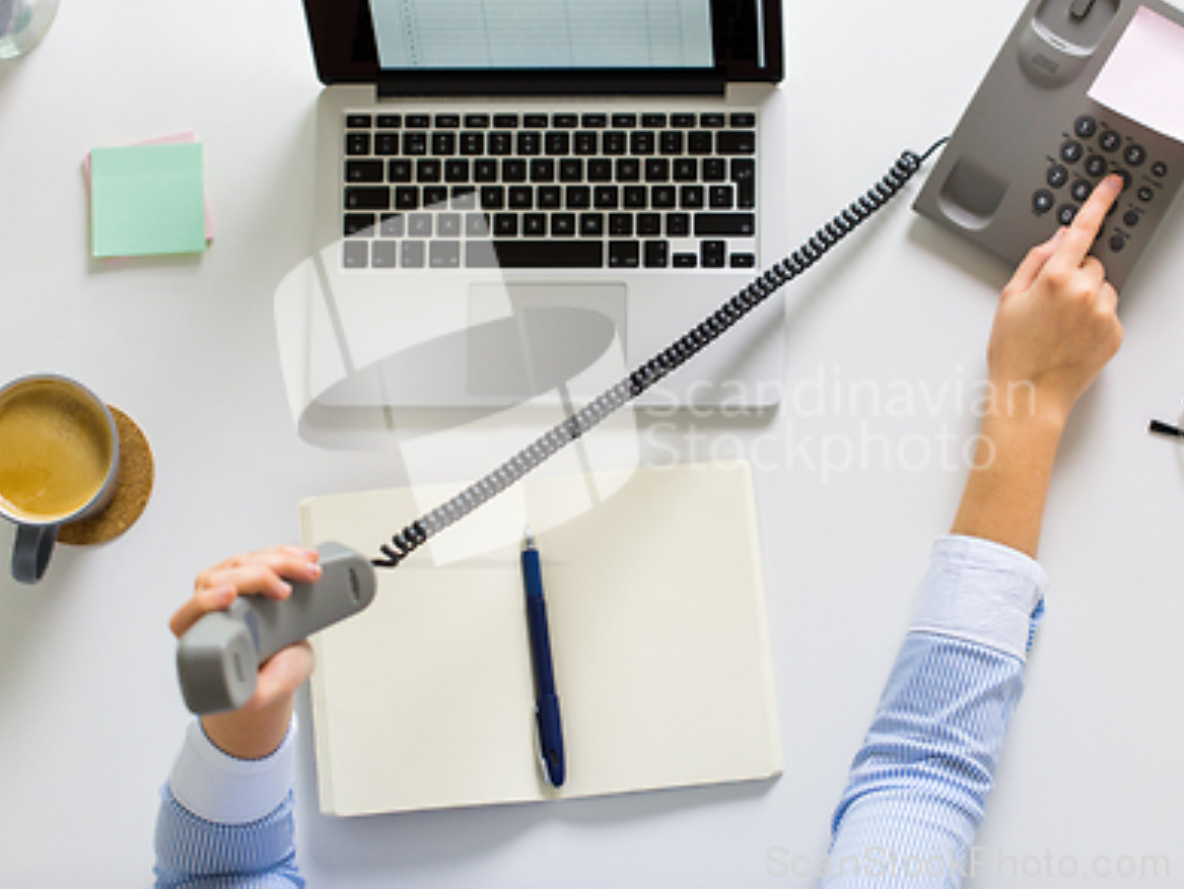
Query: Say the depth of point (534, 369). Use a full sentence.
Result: Point (534, 369) sits 91.2 cm from the camera.
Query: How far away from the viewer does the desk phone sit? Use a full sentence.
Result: From where the picture was taken, the desk phone is about 88.9 cm away.
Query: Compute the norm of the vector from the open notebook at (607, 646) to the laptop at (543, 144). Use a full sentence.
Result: Measured in 3D, the distance from the open notebook at (607, 646) to the laptop at (543, 144) is 33.7 cm.
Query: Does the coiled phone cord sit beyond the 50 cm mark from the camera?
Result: Yes
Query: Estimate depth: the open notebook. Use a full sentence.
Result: The depth of the open notebook is 89.8 cm.
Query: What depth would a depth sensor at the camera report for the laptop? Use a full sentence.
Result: Relative to the camera, the laptop sits at a depth of 92.5 cm.
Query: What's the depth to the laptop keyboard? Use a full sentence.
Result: Relative to the camera, the laptop keyboard sits at a depth of 92.1 cm.
